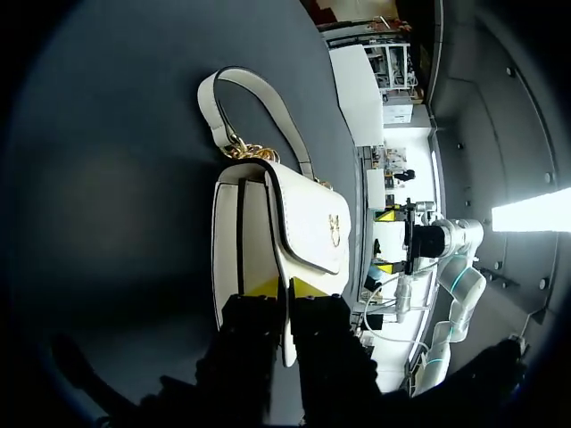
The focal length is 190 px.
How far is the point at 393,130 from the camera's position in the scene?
3859mm

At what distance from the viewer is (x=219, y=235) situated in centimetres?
12.2

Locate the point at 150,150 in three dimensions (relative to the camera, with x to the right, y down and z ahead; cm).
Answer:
(-7.8, -3.6, 8.4)

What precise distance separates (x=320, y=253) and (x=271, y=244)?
0.05 m

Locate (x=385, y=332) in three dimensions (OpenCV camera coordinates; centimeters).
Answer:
(248.3, 294.9, 347.6)

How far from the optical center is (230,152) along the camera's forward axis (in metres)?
0.13

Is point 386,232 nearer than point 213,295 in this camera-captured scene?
No

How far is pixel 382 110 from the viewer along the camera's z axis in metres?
0.51

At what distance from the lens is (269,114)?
7.69 inches

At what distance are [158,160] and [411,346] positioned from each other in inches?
222.74

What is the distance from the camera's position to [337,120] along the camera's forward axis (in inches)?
20.78

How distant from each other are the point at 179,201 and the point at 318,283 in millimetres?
120

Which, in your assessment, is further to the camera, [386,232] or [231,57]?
[386,232]

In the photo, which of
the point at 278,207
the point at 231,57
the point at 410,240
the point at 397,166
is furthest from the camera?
the point at 397,166

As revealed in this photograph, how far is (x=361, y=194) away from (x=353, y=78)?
0.70 metres

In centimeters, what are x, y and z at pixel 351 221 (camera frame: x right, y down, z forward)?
(24.0, 3.2, 65.1)

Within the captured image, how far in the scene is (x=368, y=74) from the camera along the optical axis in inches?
19.48

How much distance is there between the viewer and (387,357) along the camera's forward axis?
10.819 feet

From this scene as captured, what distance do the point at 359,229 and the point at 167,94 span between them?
3.051ft

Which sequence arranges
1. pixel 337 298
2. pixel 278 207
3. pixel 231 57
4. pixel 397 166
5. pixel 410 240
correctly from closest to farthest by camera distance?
pixel 337 298 → pixel 278 207 → pixel 231 57 → pixel 410 240 → pixel 397 166

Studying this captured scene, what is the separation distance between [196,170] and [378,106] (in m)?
0.61

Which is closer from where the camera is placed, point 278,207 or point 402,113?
point 278,207

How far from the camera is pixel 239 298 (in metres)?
0.08
